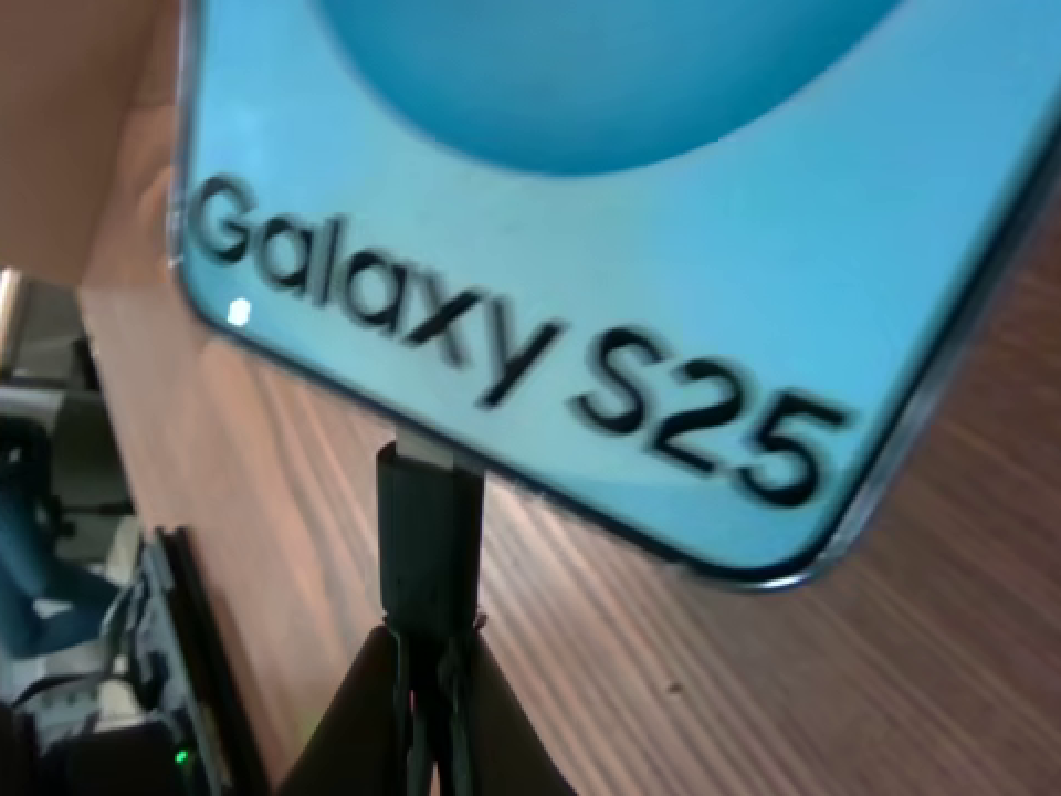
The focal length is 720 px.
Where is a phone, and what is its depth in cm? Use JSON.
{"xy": [620, 231], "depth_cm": 5.2}
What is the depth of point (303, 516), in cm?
34.0
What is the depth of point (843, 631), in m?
0.157
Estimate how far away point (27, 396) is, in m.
2.249
